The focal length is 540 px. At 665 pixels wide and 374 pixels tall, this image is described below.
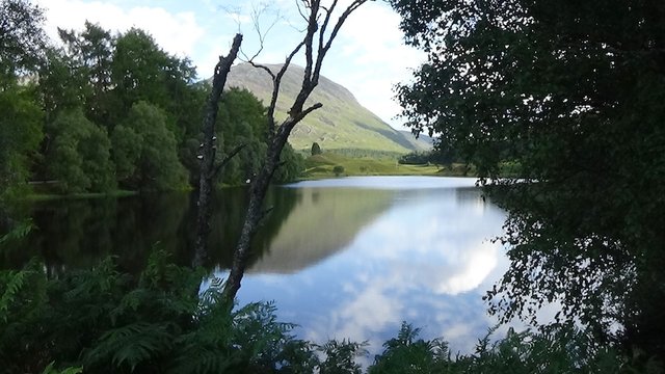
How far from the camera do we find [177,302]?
4227mm

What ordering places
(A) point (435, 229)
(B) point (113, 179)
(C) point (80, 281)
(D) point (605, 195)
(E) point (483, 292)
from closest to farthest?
(C) point (80, 281)
(D) point (605, 195)
(E) point (483, 292)
(A) point (435, 229)
(B) point (113, 179)

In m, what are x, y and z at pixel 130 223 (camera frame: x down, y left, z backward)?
(2.63, 14.43, -38.72)

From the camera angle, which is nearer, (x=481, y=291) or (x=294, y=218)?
(x=481, y=291)

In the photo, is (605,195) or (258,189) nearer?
(605,195)

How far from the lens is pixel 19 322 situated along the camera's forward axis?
3.92m

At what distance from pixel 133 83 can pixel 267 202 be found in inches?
1291

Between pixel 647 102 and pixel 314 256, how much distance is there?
2418cm

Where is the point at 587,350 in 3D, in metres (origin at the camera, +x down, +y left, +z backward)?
(1.94, -3.02, -6.42)

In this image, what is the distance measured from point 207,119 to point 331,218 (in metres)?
34.9

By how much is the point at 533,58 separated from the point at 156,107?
220ft

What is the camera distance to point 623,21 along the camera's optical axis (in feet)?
25.7

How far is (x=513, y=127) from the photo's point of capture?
8070 millimetres

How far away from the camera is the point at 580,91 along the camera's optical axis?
28.2 ft

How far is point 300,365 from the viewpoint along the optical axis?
4.56 meters

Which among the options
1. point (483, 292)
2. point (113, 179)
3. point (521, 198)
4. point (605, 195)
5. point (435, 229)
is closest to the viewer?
point (605, 195)

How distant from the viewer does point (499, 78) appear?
945cm

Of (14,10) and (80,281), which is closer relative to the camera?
(80,281)

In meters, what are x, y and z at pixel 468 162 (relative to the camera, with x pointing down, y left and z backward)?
(-0.44, -2.46, -9.84)

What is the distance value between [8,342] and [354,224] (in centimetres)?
3823

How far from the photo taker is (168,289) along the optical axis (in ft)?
17.5

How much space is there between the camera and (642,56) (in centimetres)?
715

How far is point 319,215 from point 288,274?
22282mm
